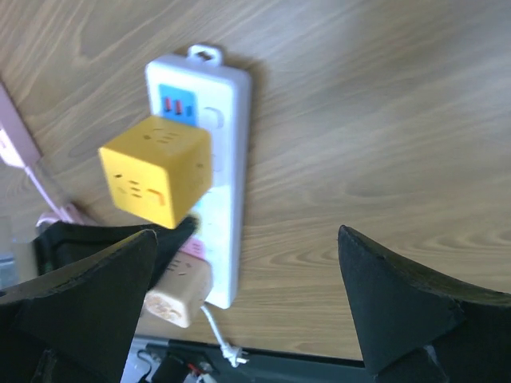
If each object's y is its pixel distance from the top edge of the image, which is nearer zero, the yellow cube seen at (156, 163) or the plug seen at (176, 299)?
Answer:
The yellow cube.
If the camera may only move in a straight line, which of the plug or the yellow cube seen at (156, 163) is the longer trip to bump?
Answer:
The plug.
To centre the plug, which direction would be productive to pan, right or left?
Answer:
Left.
With only the camera's flash as light, would the yellow cube seen at (156, 163) receive less flash light than the plug?
Answer:
No.
Swiping the plug toward the gripper: left or right, from the camera's view?
Answer:
Right.
